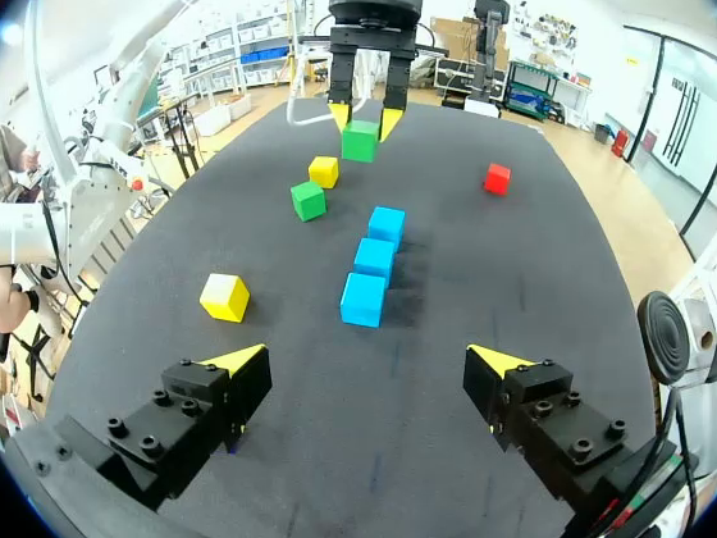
Would the red cube at (498, 179) appear on the right or left if this photo were shown mirrored?
=> Left.
When painting this scene from back to front, would the red cube at (498, 179) be painted before the light blue cube at (364, 292)?
=> Yes.
To drag a cursor across this photo from the yellow cube at (224, 296) to the light blue cube at (364, 292), which way would you move the mouse, right or left?
=> Right.
If a plate must go to the left of both the red cube at (498, 179) and the green cube at (307, 194) in the image, which one must it go beside, the red cube at (498, 179) or the green cube at (307, 194)?
=> The green cube.
Moving at the same steady speed straight from the camera, which could the gripper reach first, the red cube at (498, 179) or the yellow cube at (224, 296)?
=> The yellow cube.
